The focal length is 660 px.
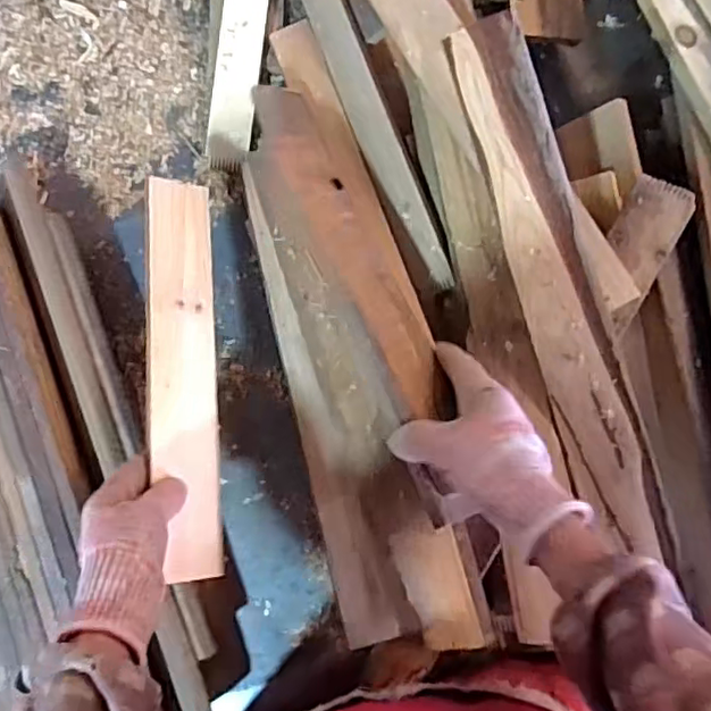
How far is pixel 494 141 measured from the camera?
53.5 centimetres

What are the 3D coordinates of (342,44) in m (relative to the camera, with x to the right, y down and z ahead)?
(-0.013, -0.304, 0.631)

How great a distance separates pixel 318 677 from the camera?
2.077 ft

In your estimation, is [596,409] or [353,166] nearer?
[596,409]

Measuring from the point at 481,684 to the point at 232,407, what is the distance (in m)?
0.33

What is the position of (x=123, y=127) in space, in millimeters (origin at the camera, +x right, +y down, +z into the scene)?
(-247, -242, 678)

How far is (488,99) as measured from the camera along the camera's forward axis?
0.53m

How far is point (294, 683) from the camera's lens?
2.076 feet

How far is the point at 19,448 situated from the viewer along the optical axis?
590mm

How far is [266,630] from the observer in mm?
639

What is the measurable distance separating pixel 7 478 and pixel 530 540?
0.45 m

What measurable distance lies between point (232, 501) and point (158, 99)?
425mm

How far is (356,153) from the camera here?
0.64 metres

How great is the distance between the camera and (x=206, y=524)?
537 mm

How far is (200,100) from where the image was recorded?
68.2 centimetres

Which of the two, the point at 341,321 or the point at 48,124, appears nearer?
the point at 341,321

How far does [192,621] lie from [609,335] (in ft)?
1.42

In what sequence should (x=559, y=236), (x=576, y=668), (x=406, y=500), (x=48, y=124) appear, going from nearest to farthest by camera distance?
(x=576, y=668)
(x=559, y=236)
(x=406, y=500)
(x=48, y=124)

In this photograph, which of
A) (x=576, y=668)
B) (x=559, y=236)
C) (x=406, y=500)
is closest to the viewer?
(x=576, y=668)

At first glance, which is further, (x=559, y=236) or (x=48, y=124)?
(x=48, y=124)

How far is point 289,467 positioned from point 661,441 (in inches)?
13.20

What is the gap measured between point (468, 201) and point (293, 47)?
9.56 inches

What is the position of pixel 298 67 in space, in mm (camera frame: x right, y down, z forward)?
(-58, -290, 649)
